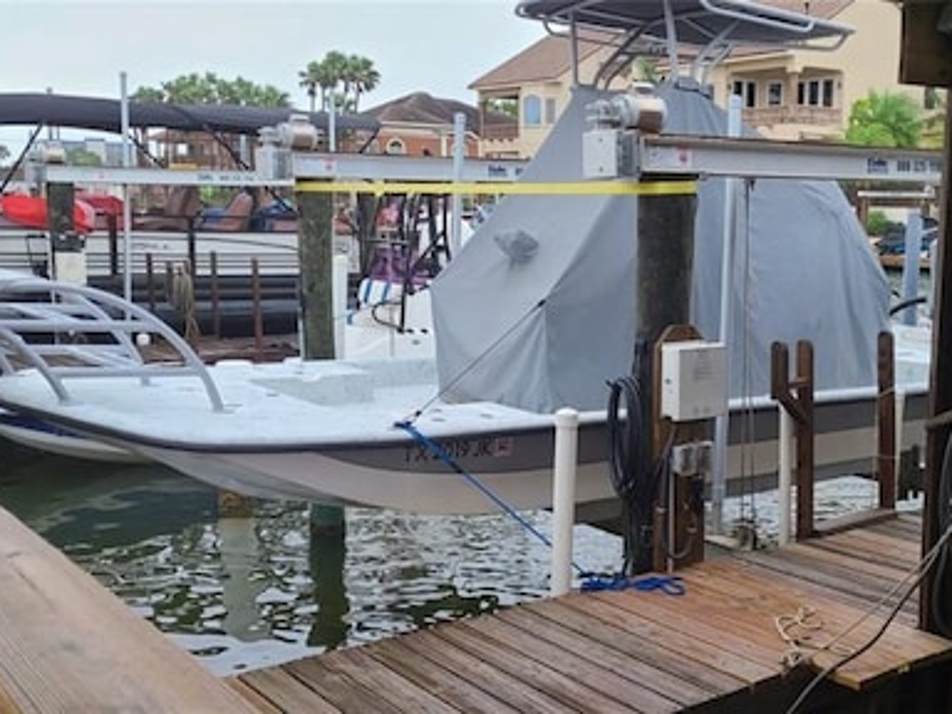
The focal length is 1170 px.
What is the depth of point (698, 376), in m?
5.04
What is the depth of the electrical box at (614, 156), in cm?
491.4
